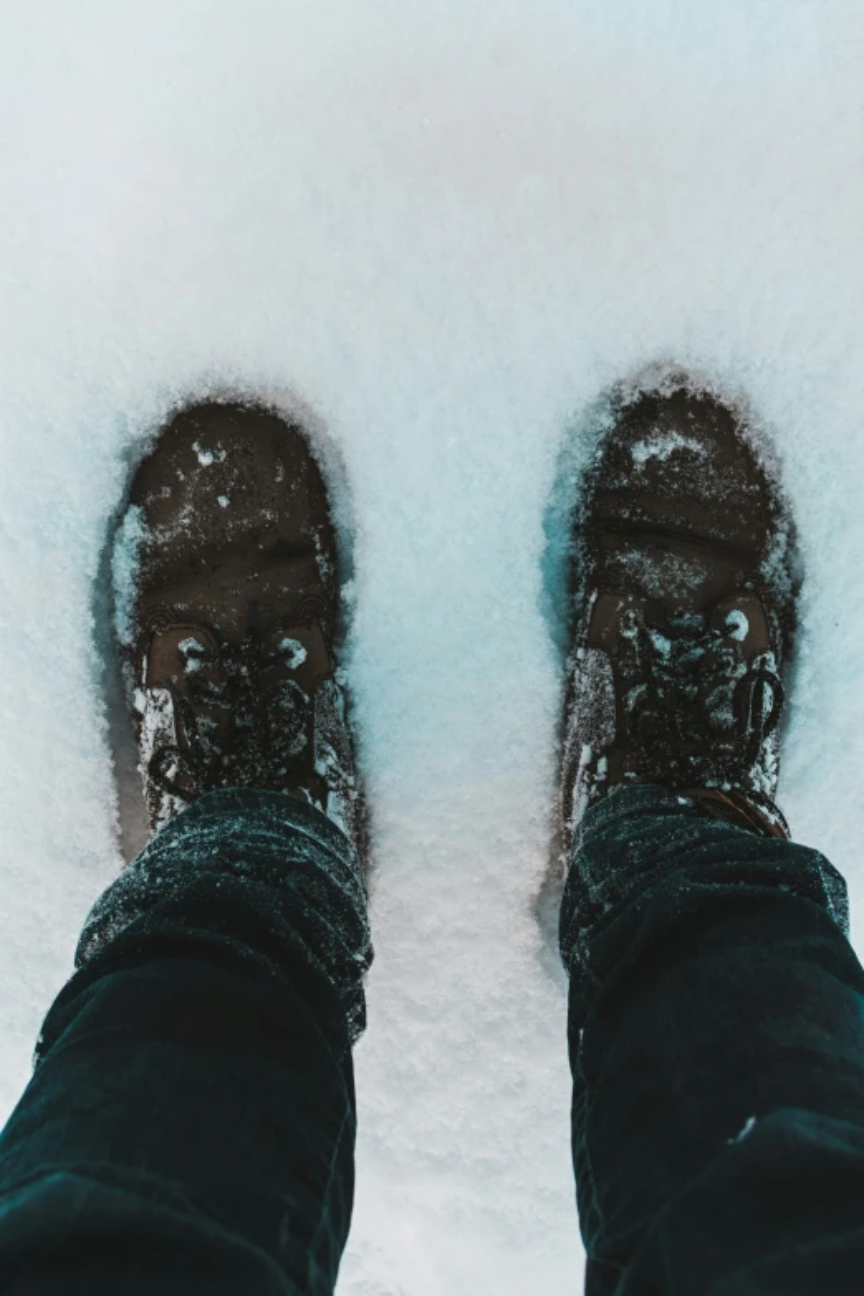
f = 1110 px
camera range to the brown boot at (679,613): 541 millimeters
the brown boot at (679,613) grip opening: 102 millimeters
